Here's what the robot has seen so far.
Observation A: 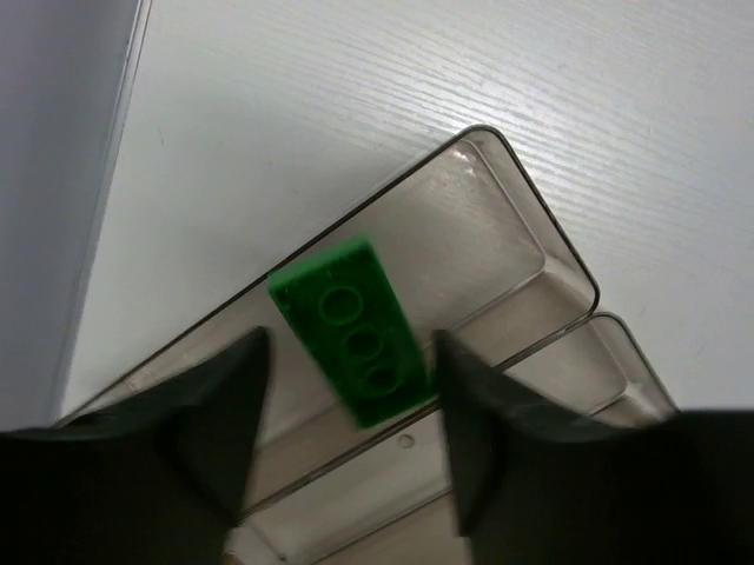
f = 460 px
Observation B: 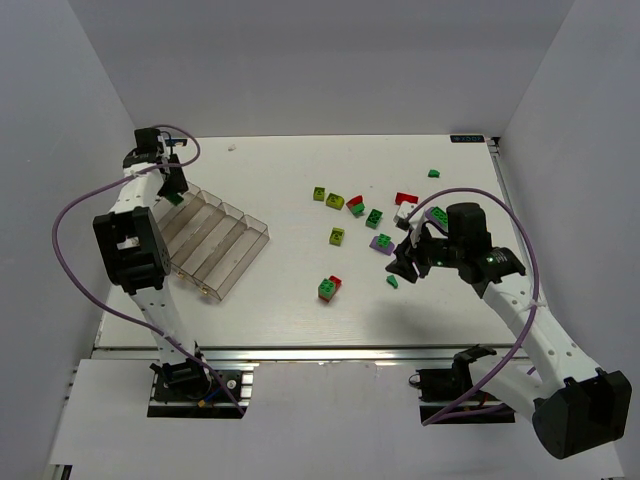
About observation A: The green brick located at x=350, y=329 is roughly 3.3 cm across.
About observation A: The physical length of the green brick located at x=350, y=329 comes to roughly 6.2 cm.
